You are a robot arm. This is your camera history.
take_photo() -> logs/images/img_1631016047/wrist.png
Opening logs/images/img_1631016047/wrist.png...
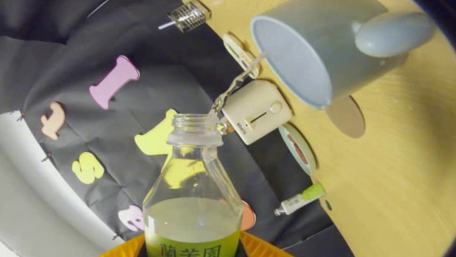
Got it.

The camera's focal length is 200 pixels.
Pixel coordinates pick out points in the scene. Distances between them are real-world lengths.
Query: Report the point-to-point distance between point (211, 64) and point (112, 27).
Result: 51.9 centimeters
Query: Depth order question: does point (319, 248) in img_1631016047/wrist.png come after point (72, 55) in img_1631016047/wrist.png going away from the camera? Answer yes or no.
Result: yes
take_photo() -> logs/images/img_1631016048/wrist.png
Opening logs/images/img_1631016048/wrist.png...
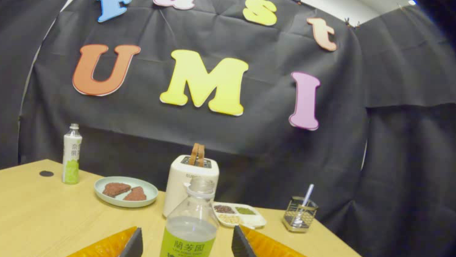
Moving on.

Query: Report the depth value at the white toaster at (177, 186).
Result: 43.9 centimeters
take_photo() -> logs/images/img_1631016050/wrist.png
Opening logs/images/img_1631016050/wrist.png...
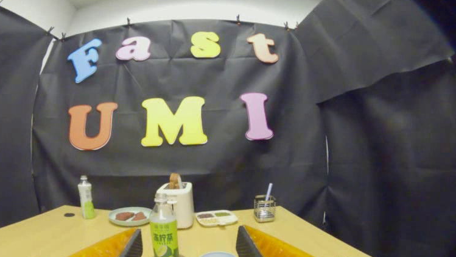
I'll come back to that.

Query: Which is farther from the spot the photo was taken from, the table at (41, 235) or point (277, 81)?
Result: point (277, 81)
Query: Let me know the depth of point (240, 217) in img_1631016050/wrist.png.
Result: 73.8 centimeters
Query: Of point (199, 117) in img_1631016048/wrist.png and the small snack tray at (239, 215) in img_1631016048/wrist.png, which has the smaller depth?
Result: the small snack tray at (239, 215) in img_1631016048/wrist.png
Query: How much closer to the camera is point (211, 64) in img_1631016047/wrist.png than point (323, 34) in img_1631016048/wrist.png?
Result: 15.7 centimeters
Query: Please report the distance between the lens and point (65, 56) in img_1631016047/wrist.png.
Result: 70.2 centimeters
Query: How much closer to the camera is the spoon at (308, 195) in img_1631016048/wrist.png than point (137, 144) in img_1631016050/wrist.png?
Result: 39.0 centimeters
